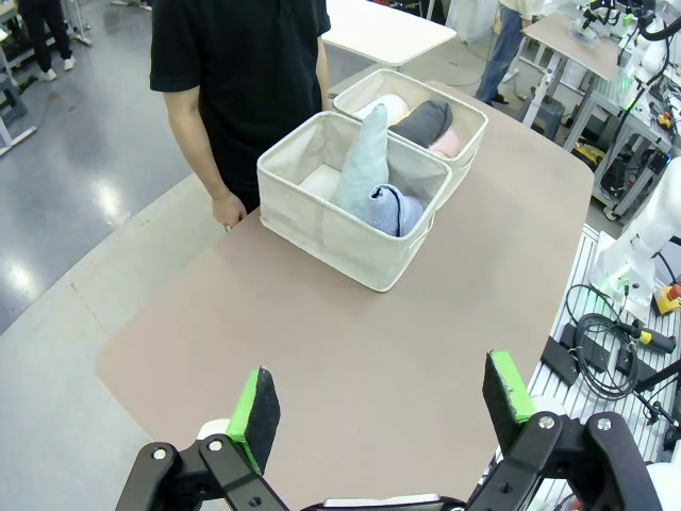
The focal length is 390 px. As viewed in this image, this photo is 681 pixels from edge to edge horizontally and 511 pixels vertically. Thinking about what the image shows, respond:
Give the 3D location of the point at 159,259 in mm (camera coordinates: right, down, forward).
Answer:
(-827, -7, 1632)

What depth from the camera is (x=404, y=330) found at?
616 millimetres

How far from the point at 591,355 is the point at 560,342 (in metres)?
0.090

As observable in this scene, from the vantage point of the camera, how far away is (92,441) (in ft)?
3.748

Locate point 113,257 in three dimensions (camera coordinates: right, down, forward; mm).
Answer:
(-1074, -18, 1612)

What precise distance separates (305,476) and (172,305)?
1.132 ft

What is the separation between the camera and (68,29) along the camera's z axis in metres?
2.829

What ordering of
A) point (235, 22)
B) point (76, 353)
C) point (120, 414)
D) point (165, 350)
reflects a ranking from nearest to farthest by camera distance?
point (165, 350) < point (235, 22) < point (120, 414) < point (76, 353)

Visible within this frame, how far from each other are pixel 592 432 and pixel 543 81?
8.018 ft

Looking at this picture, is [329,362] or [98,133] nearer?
[329,362]

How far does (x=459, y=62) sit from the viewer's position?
3221 mm

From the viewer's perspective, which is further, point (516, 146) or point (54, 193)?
point (54, 193)

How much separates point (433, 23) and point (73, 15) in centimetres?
386.7

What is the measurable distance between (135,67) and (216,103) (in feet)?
8.982

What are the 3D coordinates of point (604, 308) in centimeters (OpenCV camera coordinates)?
(70.6, 12.6, 85.5)

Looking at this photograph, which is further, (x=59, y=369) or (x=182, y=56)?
(x=59, y=369)

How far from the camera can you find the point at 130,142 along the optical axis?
210.3cm

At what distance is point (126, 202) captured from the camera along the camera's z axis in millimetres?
1824

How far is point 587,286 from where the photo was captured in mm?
883

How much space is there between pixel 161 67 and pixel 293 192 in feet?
1.208

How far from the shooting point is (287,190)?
595mm

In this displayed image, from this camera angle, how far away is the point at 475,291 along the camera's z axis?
67.1cm

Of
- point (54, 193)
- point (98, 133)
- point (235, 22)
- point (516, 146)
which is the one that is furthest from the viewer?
point (98, 133)
